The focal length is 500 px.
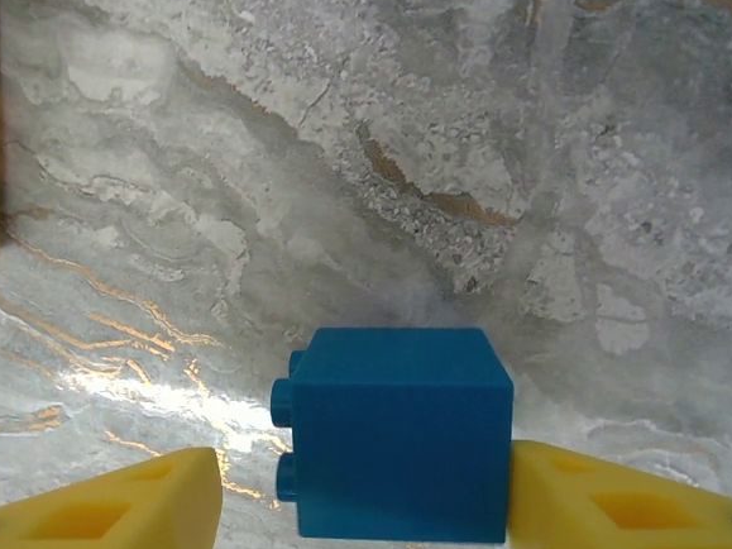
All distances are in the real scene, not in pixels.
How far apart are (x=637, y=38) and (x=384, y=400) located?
0.087 m

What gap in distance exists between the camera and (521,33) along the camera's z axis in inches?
3.99

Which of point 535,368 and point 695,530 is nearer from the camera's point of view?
point 695,530

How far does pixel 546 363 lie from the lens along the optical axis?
0.375ft

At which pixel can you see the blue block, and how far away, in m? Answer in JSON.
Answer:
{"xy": [398, 433], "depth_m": 0.084}

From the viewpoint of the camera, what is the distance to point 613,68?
0.102m

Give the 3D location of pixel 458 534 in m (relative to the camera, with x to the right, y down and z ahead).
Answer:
(0.016, 0.046, 0.087)

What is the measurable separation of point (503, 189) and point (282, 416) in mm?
66

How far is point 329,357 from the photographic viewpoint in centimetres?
9.5

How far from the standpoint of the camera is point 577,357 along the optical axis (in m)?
0.114

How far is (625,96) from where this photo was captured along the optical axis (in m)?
0.102

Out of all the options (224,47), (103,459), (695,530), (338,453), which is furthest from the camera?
(103,459)

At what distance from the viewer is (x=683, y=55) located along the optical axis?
100 millimetres

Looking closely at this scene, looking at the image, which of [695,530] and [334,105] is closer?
[695,530]

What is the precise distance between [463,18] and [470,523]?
97mm

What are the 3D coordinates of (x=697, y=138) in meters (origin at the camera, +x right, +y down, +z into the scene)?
(0.069, -0.028, 0.103)

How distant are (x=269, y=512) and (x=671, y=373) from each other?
103 mm

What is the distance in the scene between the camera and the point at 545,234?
109 mm
